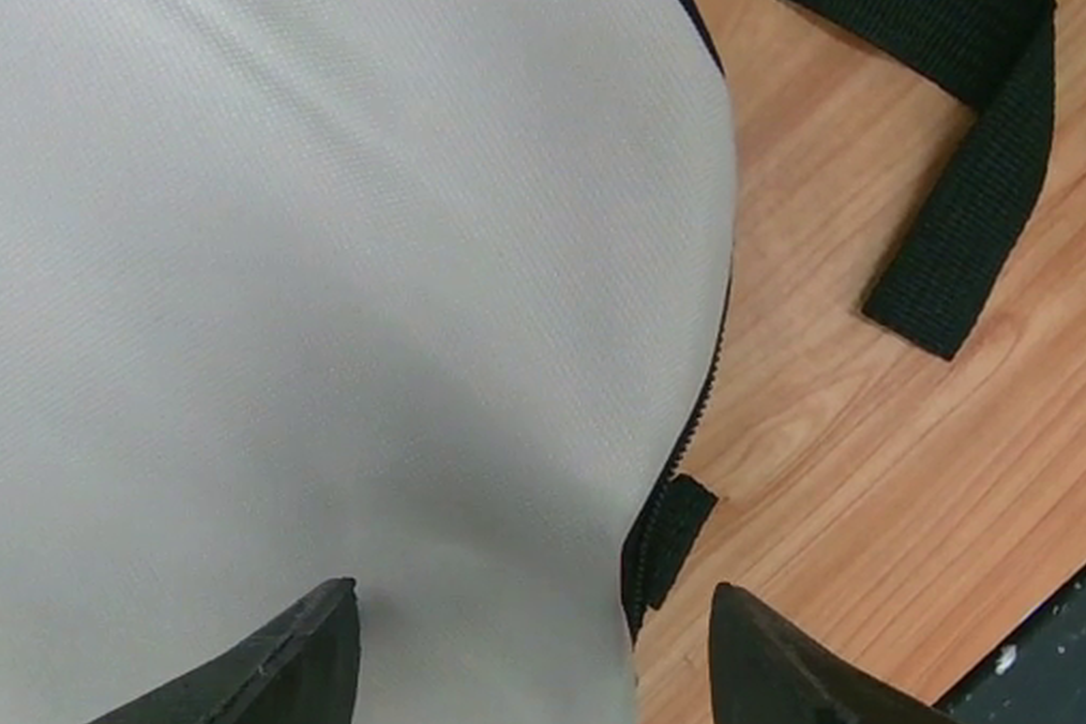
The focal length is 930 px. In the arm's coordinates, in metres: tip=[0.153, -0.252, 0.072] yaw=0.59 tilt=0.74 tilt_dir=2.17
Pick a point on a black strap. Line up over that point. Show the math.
Black strap: at (956, 20)
Where the gripper would land: (533, 583)
Gap right in the image ≈ 0.086 m
Gap up in the image ≈ 0.109 m
Image right, in the arm's axes = (cos(yaw), sin(yaw)) = (cos(0.59), sin(0.59)) = (0.831, 0.556)
Image up, in the arm's axes = (-sin(yaw), cos(yaw)) = (-0.556, 0.831)
Move = gap right × image right + gap up × image up = 0.086 × (0.831, 0.556) + 0.109 × (-0.556, 0.831) = (0.011, 0.138) m
New position = tip + move = (0.153, -0.252) + (0.011, 0.138) = (0.164, -0.114) m
Length of the move = √(0.011² + 0.138²) = 0.138 m
Lined up before moving (within 0.02 m)? 0.138 ≥ 0.02, so no
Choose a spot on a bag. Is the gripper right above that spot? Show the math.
Bag: at (174, 283)
Where the gripper would land: (533, 583)
Gap right in the image ≈ -0.057 m
Gap up in the image ≈ 0.049 m
Image right, in the arm's axes = (cos(yaw), sin(yaw)) = (cos(0.59), sin(0.59)) = (0.831, 0.556)
Image up, in the arm's axes = (-sin(yaw), cos(yaw)) = (-0.556, 0.831)
Move = gap right × image right + gap up × image up = -0.057 × (0.831, 0.556) + 0.049 × (-0.556, 0.831) = (-0.075, 0.009) m
New position = tip + move = (0.153, -0.252) + (-0.075, 0.009) = (0.078, -0.243) m
Length of the move = √((-0.075)² + 0.009²) = 0.076 m
Lined up (within 0.02 m)? 0.076 ≥ 0.02, so no
